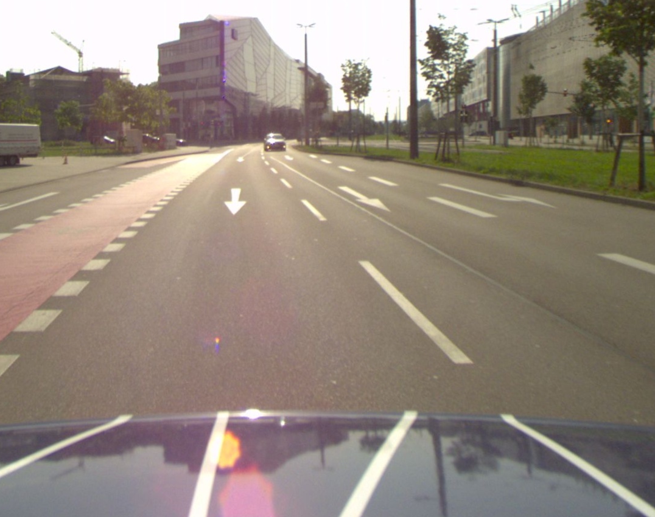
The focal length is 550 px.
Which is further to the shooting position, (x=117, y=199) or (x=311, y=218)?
(x=117, y=199)

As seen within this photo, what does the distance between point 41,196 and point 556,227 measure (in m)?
12.7

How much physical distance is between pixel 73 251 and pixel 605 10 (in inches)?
502

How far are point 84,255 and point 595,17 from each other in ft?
40.0

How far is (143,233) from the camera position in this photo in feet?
29.6

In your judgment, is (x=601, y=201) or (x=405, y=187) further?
(x=405, y=187)

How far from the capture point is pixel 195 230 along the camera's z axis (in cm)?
946

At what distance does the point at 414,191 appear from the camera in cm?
1527

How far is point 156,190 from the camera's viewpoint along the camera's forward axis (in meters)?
15.7

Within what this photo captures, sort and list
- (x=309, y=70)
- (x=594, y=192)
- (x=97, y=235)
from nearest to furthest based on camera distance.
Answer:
1. (x=97, y=235)
2. (x=594, y=192)
3. (x=309, y=70)

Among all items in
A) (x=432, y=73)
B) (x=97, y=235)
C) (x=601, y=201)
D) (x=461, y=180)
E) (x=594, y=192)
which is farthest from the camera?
(x=432, y=73)

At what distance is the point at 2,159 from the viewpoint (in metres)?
23.7

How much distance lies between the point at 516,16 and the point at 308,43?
30475 mm

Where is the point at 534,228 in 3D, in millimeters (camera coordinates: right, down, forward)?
(3192, -568, 9797)

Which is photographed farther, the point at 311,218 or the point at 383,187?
the point at 383,187

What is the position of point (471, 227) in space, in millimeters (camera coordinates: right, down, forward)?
(2272, -594, 9917)

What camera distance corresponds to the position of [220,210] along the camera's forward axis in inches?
462

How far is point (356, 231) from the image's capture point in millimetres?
9426

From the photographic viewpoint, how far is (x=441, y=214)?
37.0 ft

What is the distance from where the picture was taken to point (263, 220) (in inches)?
418

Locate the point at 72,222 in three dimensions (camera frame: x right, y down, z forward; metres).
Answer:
(-4.95, -0.61, 10.11)

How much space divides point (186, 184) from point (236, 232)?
29.1ft

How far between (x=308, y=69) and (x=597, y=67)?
26.4m
